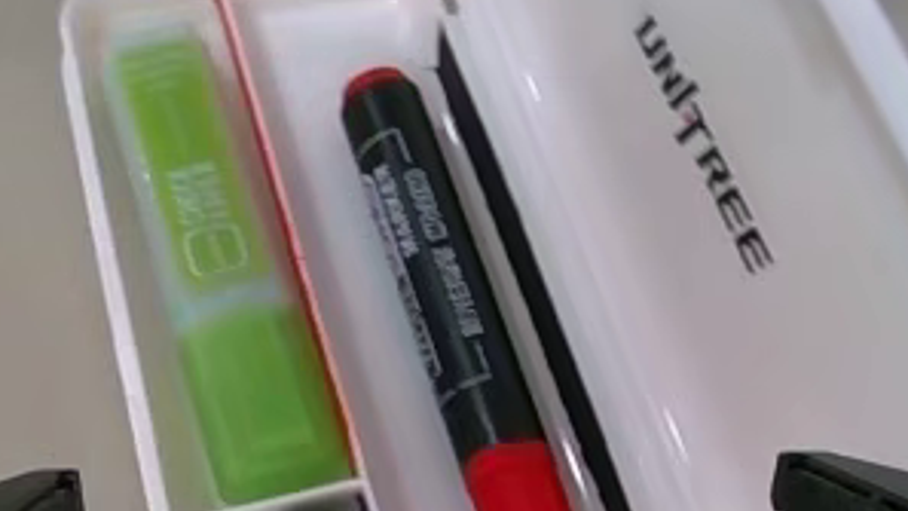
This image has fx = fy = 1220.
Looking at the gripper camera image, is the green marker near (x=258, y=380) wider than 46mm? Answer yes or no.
No.

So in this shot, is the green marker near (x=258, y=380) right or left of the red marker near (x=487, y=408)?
left

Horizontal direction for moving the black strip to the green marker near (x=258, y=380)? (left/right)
left

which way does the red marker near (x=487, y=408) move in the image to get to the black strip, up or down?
up

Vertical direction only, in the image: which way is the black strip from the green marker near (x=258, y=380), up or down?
up

